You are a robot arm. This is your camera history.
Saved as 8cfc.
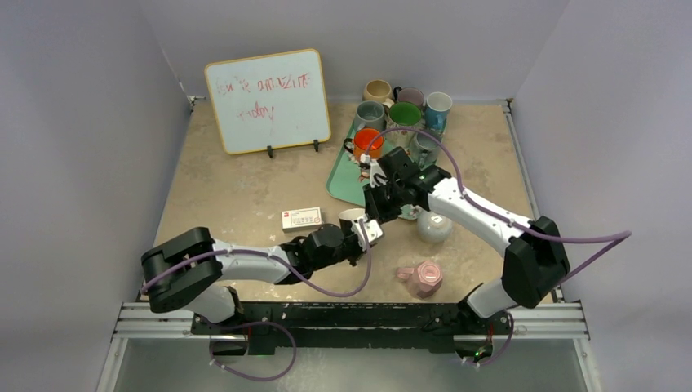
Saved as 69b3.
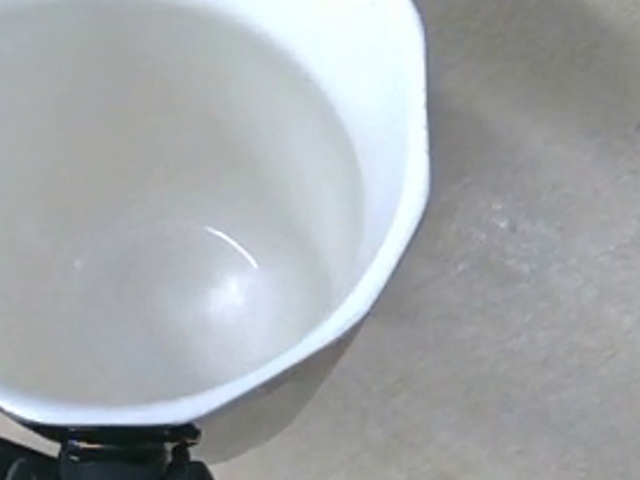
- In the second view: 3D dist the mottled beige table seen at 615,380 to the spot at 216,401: 0.13 m
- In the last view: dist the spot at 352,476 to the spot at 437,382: 0.04 m
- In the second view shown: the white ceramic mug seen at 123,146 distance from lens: 0.16 m
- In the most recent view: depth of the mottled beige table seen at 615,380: 0.24 m
